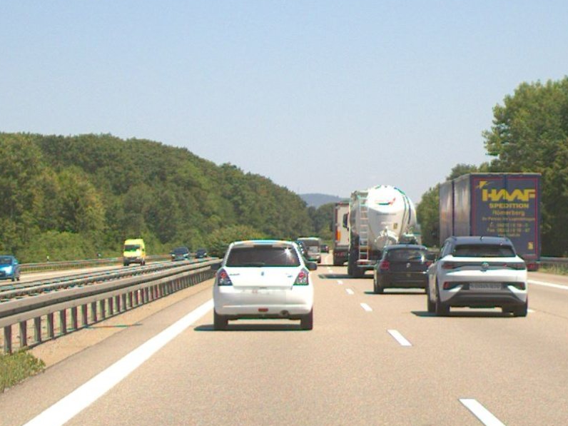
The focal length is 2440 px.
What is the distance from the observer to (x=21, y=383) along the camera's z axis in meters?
24.6

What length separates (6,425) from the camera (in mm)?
19897

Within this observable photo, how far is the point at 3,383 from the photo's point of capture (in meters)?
23.6

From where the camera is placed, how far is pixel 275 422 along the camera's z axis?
20.2 meters

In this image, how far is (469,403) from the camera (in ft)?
74.6

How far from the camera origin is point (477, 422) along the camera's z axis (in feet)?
66.4

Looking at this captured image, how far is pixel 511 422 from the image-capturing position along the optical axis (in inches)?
797

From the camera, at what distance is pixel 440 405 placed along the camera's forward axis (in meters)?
22.2
